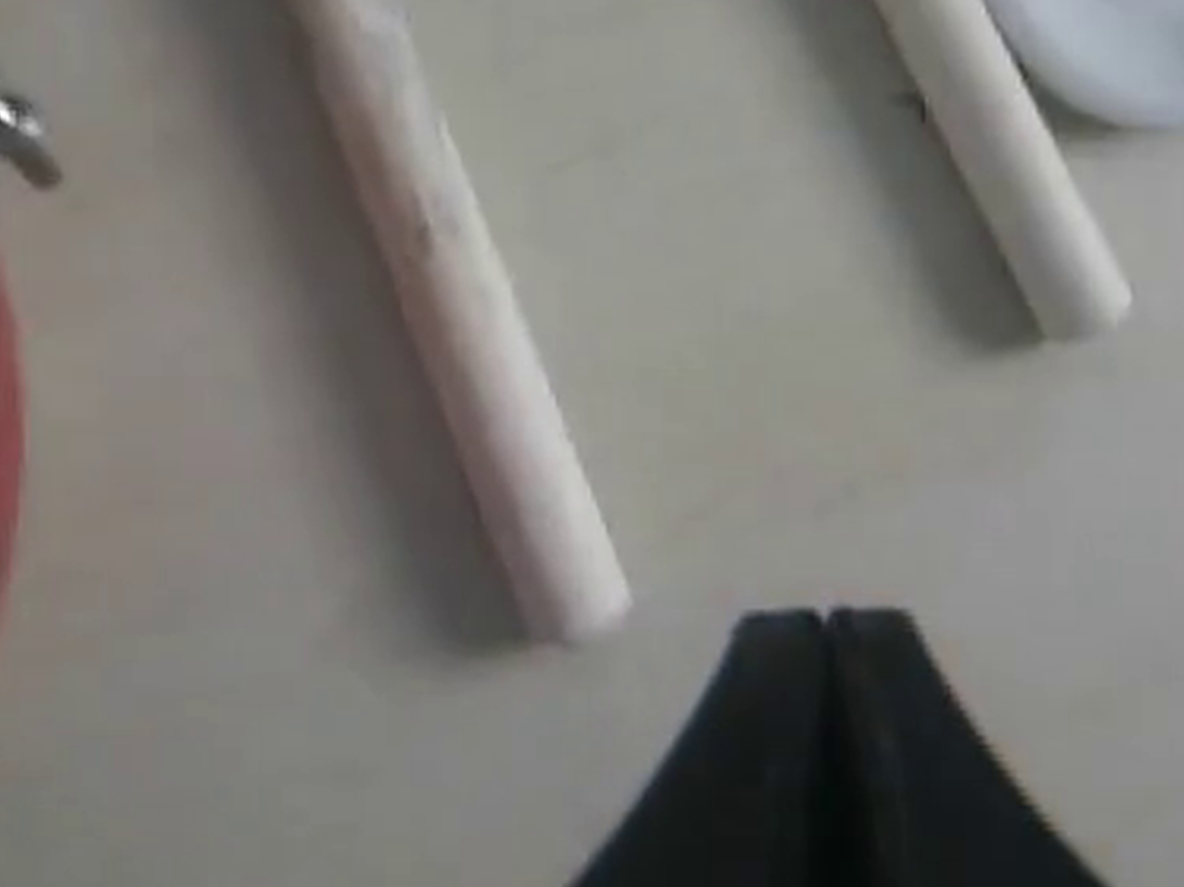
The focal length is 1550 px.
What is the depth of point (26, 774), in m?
0.189
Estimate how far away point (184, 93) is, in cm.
20.0
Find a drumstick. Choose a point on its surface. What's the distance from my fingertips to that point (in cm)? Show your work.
Where the fingertips would meet: pixel (830, 725), depth ≈ 12.0 cm
Drumstick: pixel (453, 285), depth ≈ 20.8 cm
Forward = object depth - fingertip depth = 20.8 - 12.0 = 8.8 cm
Right of the fingertips ≈ -4.9 cm
Down from the fingertips ≈ -3.5 cm
Straight-line distance = sqrt(forward^2 + right^2 + down^2) = sqrt(8.8^2 + (-4.9)^2 + (-3.5)^2) = 10.7 cm
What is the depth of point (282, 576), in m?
0.199
